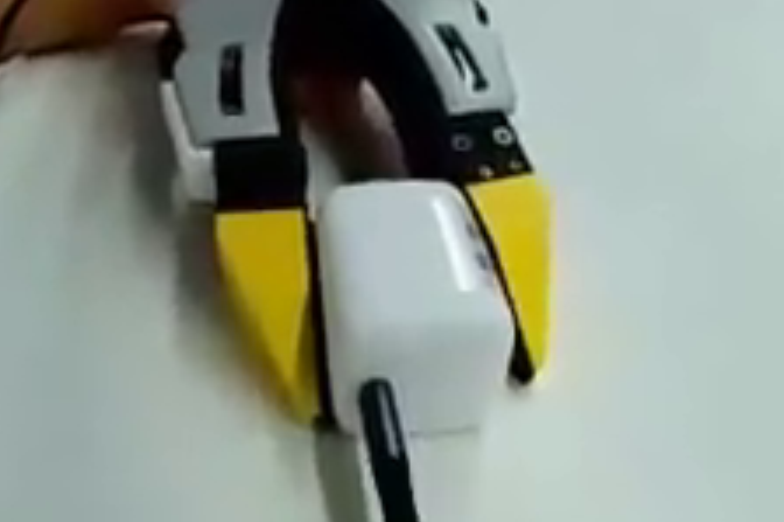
The real-world length of the small white adapter at [418, 320] comes to approximately 0.06 m.
For the small white adapter at [418, 320], the width is 0.04 m.
